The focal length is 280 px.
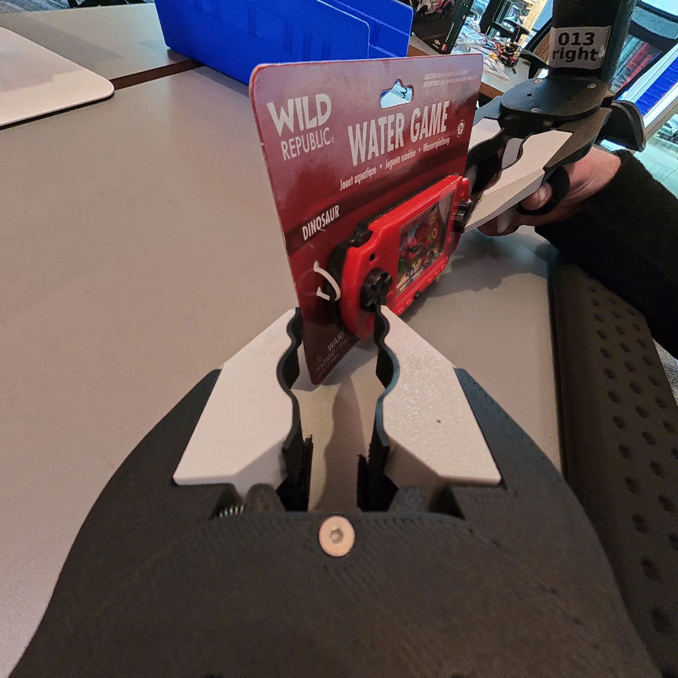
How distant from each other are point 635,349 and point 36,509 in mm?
419

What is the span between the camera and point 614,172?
0.269 m

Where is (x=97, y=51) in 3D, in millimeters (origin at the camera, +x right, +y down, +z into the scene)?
(-281, -334, 330)

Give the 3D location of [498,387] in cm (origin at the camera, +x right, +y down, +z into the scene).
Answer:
(12.3, 3.8, 21.9)

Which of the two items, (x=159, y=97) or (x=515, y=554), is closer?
(x=515, y=554)

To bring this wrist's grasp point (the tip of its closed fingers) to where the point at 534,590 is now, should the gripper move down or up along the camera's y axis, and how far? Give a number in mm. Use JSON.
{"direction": "down", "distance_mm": 54}

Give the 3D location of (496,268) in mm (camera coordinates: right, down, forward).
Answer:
(169, -76, 305)

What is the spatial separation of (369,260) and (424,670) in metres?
0.128

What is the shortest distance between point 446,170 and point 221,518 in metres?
0.215

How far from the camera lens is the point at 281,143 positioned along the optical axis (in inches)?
3.73

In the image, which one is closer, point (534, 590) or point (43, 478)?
point (534, 590)

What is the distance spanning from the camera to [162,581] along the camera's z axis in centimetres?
4.4

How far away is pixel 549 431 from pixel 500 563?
0.692ft

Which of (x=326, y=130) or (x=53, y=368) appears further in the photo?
(x=53, y=368)

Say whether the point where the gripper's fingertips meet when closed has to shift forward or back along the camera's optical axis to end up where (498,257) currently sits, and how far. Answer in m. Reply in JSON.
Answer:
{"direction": "forward", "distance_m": 0.166}

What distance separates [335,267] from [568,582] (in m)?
0.121

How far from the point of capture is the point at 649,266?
0.279 meters

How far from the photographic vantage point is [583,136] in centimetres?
20.3

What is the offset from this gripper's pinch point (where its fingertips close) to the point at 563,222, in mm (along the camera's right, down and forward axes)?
(237, -108, 149)

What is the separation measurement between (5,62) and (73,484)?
1.338ft

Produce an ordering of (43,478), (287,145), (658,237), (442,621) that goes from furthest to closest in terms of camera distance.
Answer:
(658,237) > (43,478) > (287,145) > (442,621)

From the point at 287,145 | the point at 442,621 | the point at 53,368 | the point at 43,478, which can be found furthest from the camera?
the point at 53,368

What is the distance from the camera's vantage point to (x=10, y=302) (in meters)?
0.161

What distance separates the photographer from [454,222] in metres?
0.199

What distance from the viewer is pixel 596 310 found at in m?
0.271

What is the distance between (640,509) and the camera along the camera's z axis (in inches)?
6.70

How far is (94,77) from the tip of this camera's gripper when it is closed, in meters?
0.385
